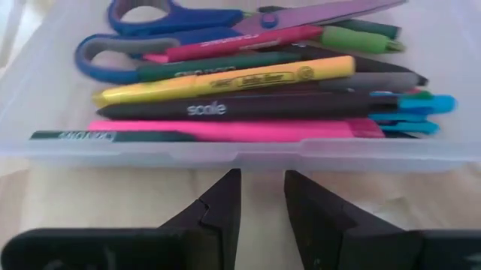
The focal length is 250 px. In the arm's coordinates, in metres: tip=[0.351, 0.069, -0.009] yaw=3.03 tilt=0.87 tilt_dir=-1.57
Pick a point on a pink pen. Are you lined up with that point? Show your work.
Pink pen: pixel (234, 129)
Going straight down, the gripper lands at: (265, 183)
Error right in the picture ~ -0.012 m
Error up in the picture ~ 0.019 m
Picture right, in the arm's axes = (cos(yaw), sin(yaw)) = (cos(3.03), sin(3.03)) = (-0.994, 0.111)
Picture up, in the arm's axes = (-sin(yaw), cos(yaw)) = (-0.111, -0.994)
Move = error right * picture right + error up * picture up = -0.012 * (-0.994, 0.111) + 0.019 * (-0.111, -0.994) = (0.010, -0.020) m
Goal = tip + move = (0.351, 0.069) + (0.010, -0.020) = (0.361, 0.049) m
Distance to move = sqrt(0.010**2 + (-0.020)**2) = 0.022 m
Lined up (within 0.02 m)? 0.022 >= 0.02, so no
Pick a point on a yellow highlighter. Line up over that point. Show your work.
Yellow highlighter: pixel (225, 81)
Going straight down, the gripper lands at: (265, 183)
Error right in the picture ~ -0.015 m
Error up in the picture ~ 0.039 m
Picture right, in the arm's axes = (cos(yaw), sin(yaw)) = (cos(3.03), sin(3.03)) = (-0.994, 0.111)
Picture up, in the arm's axes = (-sin(yaw), cos(yaw)) = (-0.111, -0.994)
Move = error right * picture right + error up * picture up = -0.015 * (-0.994, 0.111) + 0.039 * (-0.111, -0.994) = (0.011, -0.040) m
Goal = tip + move = (0.351, 0.069) + (0.011, -0.040) = (0.362, 0.029) m
Distance to move = sqrt(0.011**2 + (-0.040)**2) = 0.041 m
Lined up to begin with (within 0.02 m)? 0.041 >= 0.02, so no
